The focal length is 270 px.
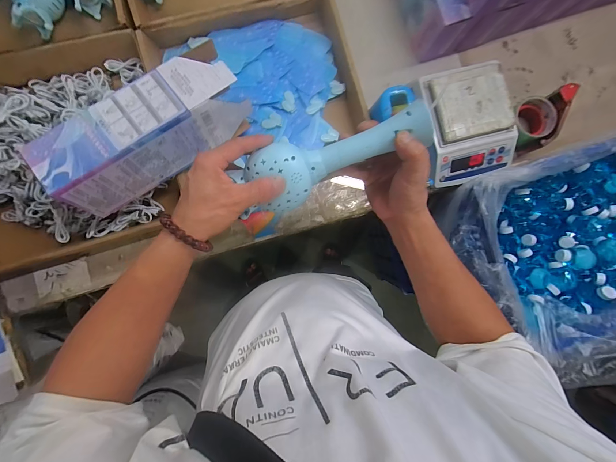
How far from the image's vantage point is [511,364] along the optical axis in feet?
0.88

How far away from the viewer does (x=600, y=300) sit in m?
0.58

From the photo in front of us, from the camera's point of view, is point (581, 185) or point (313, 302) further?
point (581, 185)

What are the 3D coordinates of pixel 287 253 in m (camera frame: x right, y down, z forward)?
(-0.096, 0.110, 1.305)

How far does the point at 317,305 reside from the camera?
1.107 feet

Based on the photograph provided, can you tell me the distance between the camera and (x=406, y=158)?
280mm

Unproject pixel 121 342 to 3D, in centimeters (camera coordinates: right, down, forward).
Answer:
(-17.6, 10.6, 25.9)

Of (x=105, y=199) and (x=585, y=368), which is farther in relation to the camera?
(x=585, y=368)

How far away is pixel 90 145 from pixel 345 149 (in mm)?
349

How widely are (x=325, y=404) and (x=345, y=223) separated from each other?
42.33 inches

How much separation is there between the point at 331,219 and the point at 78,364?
0.44m

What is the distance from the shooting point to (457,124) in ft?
1.72

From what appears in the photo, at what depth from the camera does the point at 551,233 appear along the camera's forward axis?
2.152 ft

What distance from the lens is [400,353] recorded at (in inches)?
12.01

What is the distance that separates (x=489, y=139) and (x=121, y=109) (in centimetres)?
65.0

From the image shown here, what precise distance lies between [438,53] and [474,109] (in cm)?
17.6

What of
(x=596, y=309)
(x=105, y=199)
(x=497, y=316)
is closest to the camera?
(x=497, y=316)

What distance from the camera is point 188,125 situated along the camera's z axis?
0.42 meters

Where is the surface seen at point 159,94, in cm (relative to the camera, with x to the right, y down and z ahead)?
(-21.5, -19.8, 39.8)

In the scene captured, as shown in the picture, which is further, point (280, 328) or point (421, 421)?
point (280, 328)

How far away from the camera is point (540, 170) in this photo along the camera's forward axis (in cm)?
52.5

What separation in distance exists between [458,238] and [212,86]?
0.51 meters

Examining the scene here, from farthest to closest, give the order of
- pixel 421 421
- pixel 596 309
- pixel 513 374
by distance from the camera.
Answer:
pixel 596 309 > pixel 513 374 > pixel 421 421
